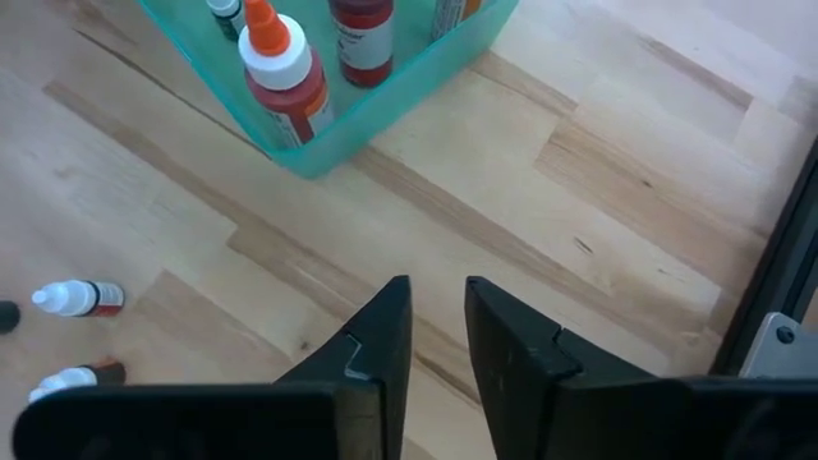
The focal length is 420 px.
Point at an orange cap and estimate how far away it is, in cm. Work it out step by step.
Pixel: (269, 30)
Edges: (249, 30), (283, 23)
Span in pixels = √((283 - 249)² + (30 - 23)²) = 35 px
Physical span ≈ 1.3 cm
Distance from the camera = focal length × physical span / span in pixels = 420 × 1.3 / 35 = 15.6 cm
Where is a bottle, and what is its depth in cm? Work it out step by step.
Pixel: (285, 78)
Edges: (249, 87), (313, 49)
Span in pixels = √((313 - 249)² + (87 - 49)²) = 74 px
Physical span ≈ 3.2 cm
Distance from the camera = focal length × physical span / span in pixels = 420 × 3.2 / 74 = 18.2 cm
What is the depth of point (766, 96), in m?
0.280
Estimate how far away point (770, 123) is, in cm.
27.6
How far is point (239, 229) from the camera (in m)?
0.247
